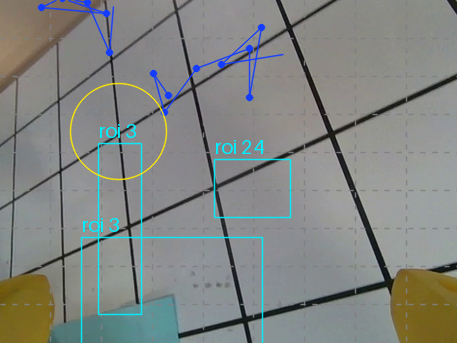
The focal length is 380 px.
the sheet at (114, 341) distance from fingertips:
11 inches
